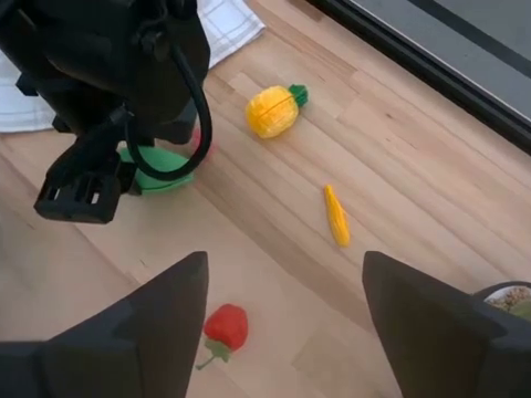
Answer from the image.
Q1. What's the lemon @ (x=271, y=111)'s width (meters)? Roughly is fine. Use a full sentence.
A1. The span of the lemon @ (x=271, y=111) from edge to edge is 0.05 meters.

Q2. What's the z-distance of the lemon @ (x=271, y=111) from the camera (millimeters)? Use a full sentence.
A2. The camera sees the lemon @ (x=271, y=111) at a depth of 366 millimeters.

